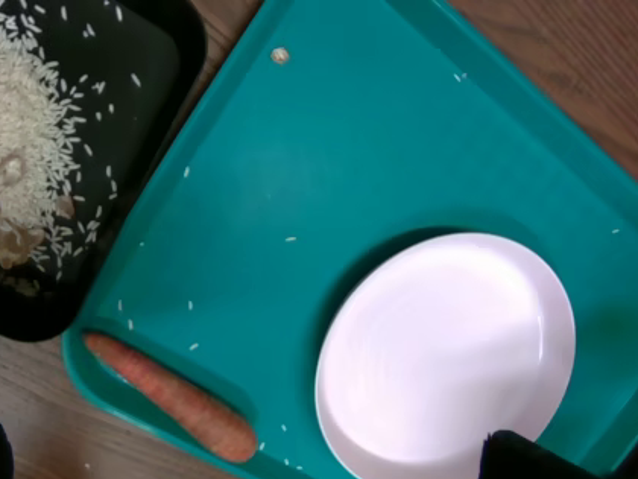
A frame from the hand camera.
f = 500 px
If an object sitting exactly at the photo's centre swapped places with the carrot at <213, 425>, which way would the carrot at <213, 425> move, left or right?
right

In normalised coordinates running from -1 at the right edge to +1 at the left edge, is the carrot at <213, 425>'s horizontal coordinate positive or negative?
positive

